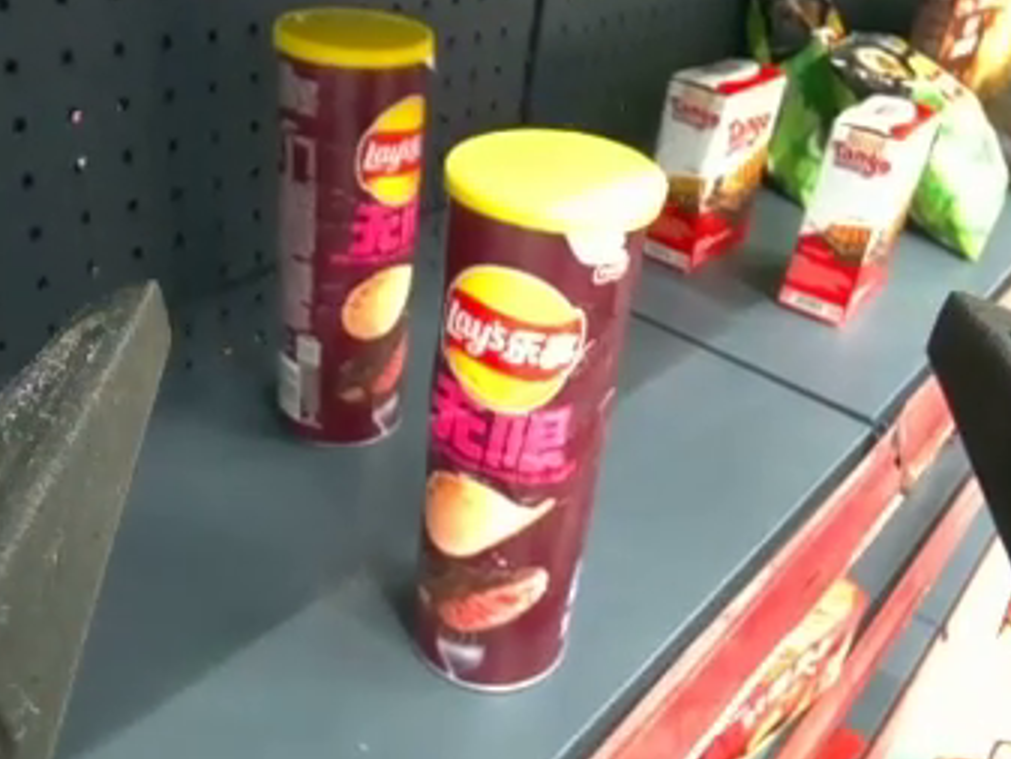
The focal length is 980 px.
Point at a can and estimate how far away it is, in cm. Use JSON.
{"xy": [556, 193], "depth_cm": 31.9}
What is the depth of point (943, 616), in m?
1.755
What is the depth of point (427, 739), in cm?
37.9
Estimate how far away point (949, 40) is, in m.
1.058
